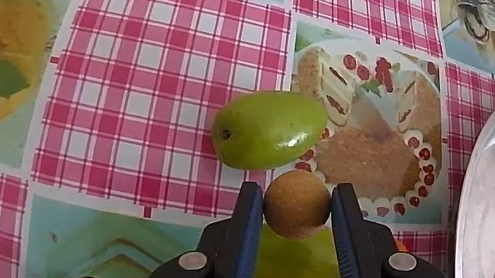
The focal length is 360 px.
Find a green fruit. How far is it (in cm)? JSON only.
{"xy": [261, 130], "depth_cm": 15.4}
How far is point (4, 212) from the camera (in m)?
0.13
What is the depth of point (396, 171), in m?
0.21
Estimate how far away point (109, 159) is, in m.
0.15
